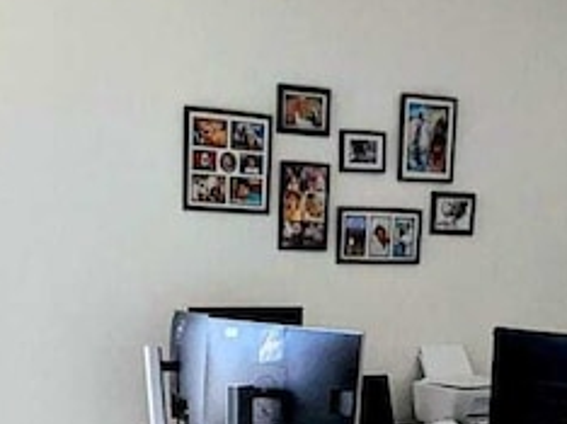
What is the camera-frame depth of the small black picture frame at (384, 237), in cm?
355.7
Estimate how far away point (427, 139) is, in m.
3.61
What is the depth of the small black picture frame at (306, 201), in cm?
337.9
